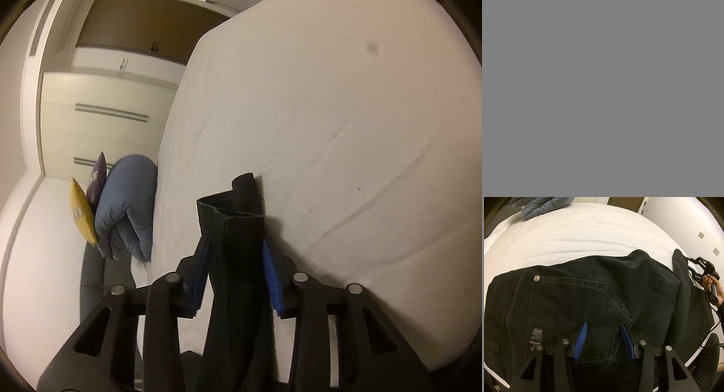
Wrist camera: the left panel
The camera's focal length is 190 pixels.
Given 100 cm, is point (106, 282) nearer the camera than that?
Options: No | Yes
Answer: No
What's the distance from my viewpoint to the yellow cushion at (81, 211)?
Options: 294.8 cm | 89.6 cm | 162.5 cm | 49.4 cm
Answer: 89.6 cm
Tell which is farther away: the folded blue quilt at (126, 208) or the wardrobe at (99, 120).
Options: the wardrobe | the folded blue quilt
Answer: the wardrobe
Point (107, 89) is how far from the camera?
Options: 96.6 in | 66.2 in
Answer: 66.2 in
